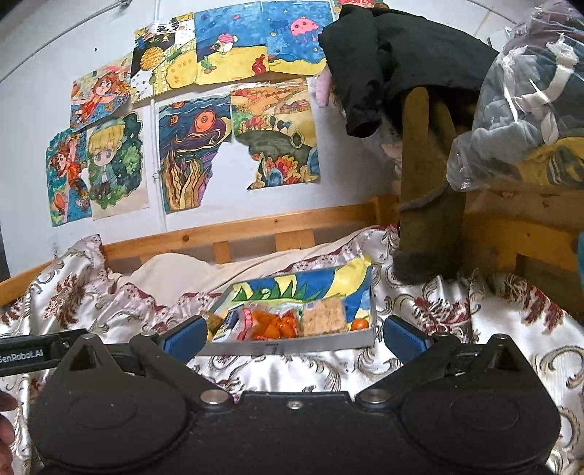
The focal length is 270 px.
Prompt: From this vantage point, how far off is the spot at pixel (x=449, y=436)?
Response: About 0.038 m.

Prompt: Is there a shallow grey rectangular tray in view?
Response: Yep.

